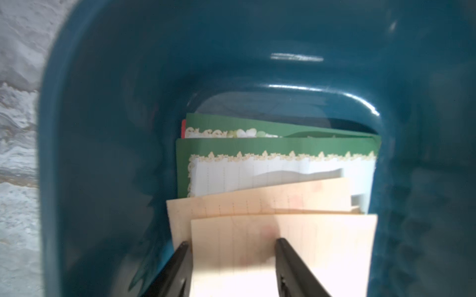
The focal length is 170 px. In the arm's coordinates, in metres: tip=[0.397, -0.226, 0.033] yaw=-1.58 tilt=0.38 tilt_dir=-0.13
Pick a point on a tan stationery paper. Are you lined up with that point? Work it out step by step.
Tan stationery paper: at (316, 196)
Going straight down, the gripper lands at: (234, 246)
Offset right in the image ~ 0.046 m
Offset up in the image ~ 0.027 m
Image right, in the arm's axes = (cos(yaw), sin(yaw)) = (cos(-1.58), sin(-1.58)) = (-0.009, -1.000)
Image up, in the arm's axes = (-sin(yaw), cos(yaw)) = (1.000, -0.009)
Move = offset right * image right + offset up * image up = 0.046 * (-0.009, -1.000) + 0.027 * (1.000, -0.009) = (0.027, -0.046) m
Goal = tip + move = (0.397, -0.226) + (0.027, -0.046) = (0.424, -0.272) m
Distance to move = sqrt(0.027**2 + (-0.046)**2) = 0.053 m
Lined up (within 0.02 m)? 0.053 >= 0.02, so no
